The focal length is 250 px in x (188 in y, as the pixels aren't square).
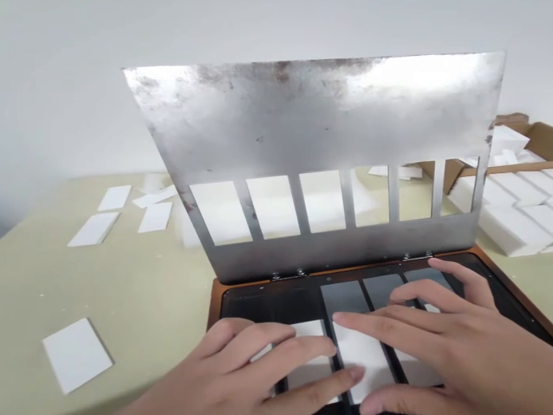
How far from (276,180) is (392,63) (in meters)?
0.15

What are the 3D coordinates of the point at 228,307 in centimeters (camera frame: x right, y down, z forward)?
(-4.6, 13.1, 25.5)

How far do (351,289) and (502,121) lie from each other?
49.4 cm

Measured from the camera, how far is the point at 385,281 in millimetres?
242

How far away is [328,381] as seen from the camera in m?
0.16

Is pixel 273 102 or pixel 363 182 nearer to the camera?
pixel 273 102

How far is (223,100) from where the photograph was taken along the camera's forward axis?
0.20 m

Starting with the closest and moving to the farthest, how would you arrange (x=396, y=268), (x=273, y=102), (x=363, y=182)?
(x=273, y=102)
(x=363, y=182)
(x=396, y=268)

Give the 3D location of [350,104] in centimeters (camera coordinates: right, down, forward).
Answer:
(5.9, -10.8, 20.2)

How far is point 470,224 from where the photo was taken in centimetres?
23.8

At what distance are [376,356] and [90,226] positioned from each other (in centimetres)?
43.5

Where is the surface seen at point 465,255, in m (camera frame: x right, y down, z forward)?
(0.217, 0.073, 0.250)

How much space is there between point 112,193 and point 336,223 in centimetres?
41.1

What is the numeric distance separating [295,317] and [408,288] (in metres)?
0.11

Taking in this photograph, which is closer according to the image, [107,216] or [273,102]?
[273,102]

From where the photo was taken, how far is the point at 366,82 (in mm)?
196

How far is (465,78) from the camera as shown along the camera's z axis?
0.19 meters

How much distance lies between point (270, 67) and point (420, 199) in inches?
7.50

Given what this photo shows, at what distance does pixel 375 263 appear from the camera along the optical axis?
10.31 inches

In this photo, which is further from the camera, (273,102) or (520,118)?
(520,118)

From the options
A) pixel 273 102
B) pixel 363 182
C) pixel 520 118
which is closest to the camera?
pixel 273 102

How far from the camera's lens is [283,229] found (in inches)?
9.63

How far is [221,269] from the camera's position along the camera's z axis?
26.2 centimetres
